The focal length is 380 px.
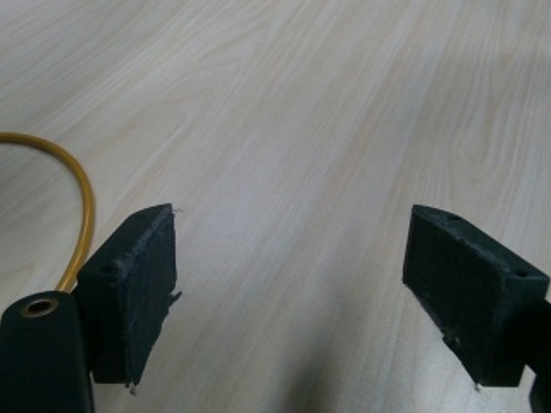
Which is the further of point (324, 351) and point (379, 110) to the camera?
point (379, 110)

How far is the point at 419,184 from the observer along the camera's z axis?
19.2 centimetres

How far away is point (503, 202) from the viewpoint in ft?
0.610

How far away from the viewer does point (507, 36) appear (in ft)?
0.914

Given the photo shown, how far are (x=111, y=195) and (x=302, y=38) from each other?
182 millimetres

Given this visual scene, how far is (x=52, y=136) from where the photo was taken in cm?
21.4

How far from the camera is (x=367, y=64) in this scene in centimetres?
25.8

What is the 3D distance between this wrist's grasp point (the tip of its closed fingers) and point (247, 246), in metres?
0.060

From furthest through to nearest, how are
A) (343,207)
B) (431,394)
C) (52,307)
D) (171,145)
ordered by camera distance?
(171,145) → (343,207) → (431,394) → (52,307)

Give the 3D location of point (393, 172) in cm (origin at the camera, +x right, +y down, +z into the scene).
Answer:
(6.1, -1.7, 19.7)

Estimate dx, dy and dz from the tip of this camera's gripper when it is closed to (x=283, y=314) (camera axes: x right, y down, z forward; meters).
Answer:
(-0.001, 0.036, 0.037)

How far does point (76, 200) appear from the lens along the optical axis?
185 millimetres

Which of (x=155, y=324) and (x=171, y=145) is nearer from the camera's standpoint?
(x=155, y=324)

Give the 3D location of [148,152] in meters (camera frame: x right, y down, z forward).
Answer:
(-0.071, -0.030, 0.206)

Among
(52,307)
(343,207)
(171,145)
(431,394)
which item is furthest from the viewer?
(171,145)

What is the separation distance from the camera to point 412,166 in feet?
0.658

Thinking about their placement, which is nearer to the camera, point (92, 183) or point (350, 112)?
point (92, 183)

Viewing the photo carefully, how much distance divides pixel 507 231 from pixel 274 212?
0.107 meters

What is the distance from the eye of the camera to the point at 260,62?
260 millimetres

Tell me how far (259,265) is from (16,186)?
0.451 ft

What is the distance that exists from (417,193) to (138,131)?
0.519ft

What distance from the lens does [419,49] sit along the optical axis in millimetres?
270

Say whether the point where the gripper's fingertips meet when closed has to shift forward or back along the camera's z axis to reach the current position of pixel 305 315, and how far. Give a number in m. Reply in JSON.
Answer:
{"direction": "forward", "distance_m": 0.037}

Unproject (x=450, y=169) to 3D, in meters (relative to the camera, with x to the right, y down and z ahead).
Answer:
(0.091, -0.019, 0.199)

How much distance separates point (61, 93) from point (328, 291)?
0.698ft

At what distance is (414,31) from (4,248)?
299 mm

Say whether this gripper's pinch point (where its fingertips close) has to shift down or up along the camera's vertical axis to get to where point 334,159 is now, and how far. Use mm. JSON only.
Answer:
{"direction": "up", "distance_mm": 33}
